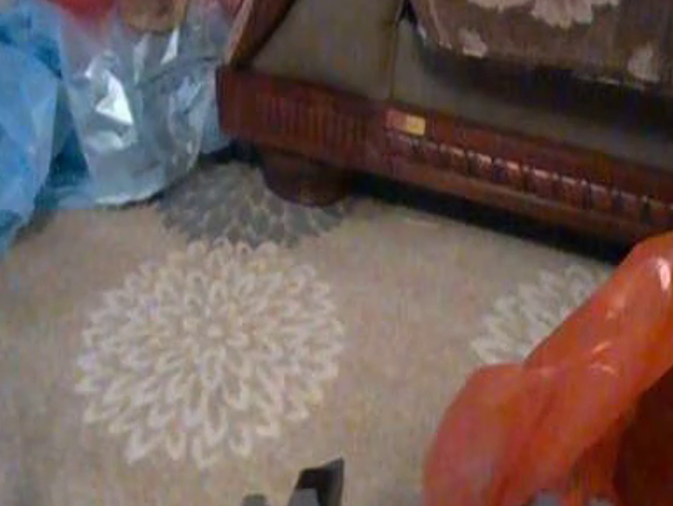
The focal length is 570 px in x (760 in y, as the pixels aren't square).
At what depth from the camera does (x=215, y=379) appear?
69.2 cm

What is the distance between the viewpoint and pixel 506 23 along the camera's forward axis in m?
0.648

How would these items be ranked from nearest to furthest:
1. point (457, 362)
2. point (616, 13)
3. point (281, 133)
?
1. point (616, 13)
2. point (457, 362)
3. point (281, 133)

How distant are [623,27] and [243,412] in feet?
1.753

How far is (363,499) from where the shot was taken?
58.5 centimetres

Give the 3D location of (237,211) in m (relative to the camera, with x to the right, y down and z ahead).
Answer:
(-0.155, -0.048, 0.942)

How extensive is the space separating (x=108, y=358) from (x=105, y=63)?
35.3 centimetres

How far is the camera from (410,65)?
79.9cm

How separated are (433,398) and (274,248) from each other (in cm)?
32.1

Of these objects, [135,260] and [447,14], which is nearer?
[447,14]

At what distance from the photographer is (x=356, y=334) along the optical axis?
2.474ft

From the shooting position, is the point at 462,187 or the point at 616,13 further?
the point at 462,187

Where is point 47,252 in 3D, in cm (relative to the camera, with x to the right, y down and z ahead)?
(-40.7, 0.1, 84.8)

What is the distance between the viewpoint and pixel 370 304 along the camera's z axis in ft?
2.613

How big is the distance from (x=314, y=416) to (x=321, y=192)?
1.203 feet

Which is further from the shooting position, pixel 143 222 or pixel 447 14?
pixel 143 222

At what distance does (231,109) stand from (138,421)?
40.7 centimetres

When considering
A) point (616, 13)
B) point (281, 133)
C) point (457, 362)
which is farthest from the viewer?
point (281, 133)

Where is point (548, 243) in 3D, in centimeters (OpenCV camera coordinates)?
(35.3, -1.2, 91.1)

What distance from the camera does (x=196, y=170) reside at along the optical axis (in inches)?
40.11

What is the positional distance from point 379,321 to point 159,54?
463 millimetres

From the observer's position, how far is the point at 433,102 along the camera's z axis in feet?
2.647

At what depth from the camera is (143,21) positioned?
90.3cm
